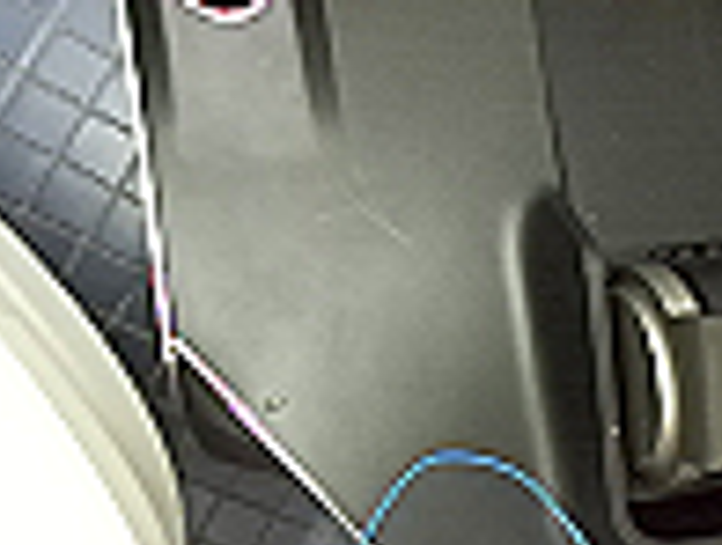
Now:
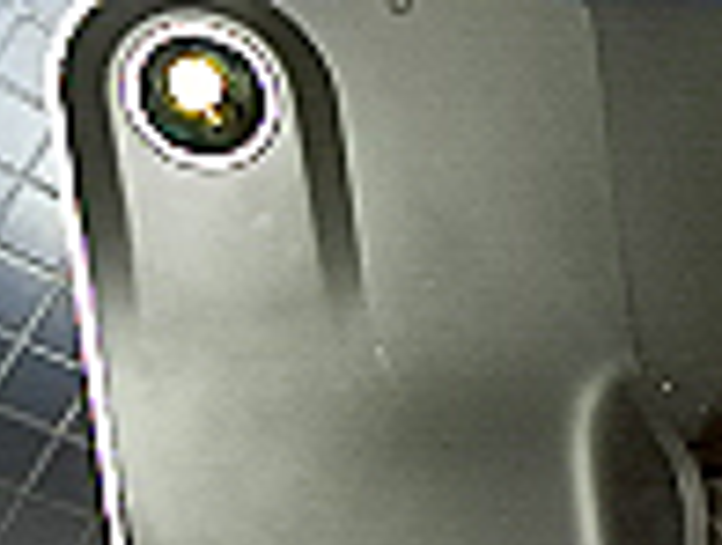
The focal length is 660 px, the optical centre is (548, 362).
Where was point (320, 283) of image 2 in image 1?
[307, 109]
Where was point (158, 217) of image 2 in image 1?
[190, 54]
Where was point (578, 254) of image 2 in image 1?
[509, 98]
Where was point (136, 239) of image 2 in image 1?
[174, 69]
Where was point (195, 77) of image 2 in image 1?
out of view
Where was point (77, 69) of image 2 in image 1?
out of view
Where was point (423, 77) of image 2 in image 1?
out of view
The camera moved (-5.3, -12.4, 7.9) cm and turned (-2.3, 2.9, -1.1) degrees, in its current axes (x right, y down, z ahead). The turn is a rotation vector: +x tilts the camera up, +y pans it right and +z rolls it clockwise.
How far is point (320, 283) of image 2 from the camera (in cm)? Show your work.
Same point in image 1: (307, 109)
Lens distortion: small
Without the rotation = (307, 109) rotated by (2.3, -2.9, 1.1) degrees = (269, 68)
Parallax in y = 68 - 283 = -215 px
Pixels from centre = 68 - 362 = -294 px
Depth = (focal length × move down - pixels from centre × move ahead) / parallax = (660 × (-12.4) - (-294) × 7.9) / (-215) = (-8184 - (-2322.6)) / (-215) = -5861.4 / (-215) = 27.3 cm
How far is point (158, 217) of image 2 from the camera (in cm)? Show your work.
Same point in image 1: (190, 54)
Lens distortion: small
Without the rotation = (190, 54) rotated by (2.3, -2.9, 1.1) degrees = (144, 4)
Parallax in y = 4 - 217 = -213 px
Pixels from centre = 4 - 362 = -358 px
Depth = (focal length × move down - pixels from centre × move ahead) / parallax = (660 × (-12.4) - (-358) × 7.9) / (-213) = (-8184 - (-2828.2)) / (-213) = -5355.8 / (-213) = 25.1 cm
